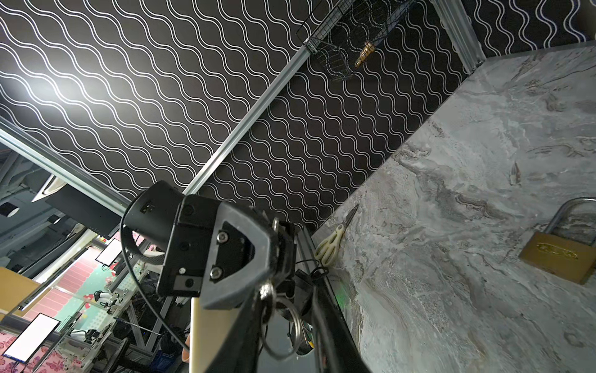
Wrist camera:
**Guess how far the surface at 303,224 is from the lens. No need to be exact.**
759 mm.

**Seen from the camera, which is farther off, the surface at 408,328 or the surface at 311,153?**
The surface at 311,153.

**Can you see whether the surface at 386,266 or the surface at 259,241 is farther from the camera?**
The surface at 386,266.

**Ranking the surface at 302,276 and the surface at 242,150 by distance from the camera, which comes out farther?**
The surface at 242,150.

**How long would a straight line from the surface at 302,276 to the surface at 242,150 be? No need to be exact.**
375 mm.

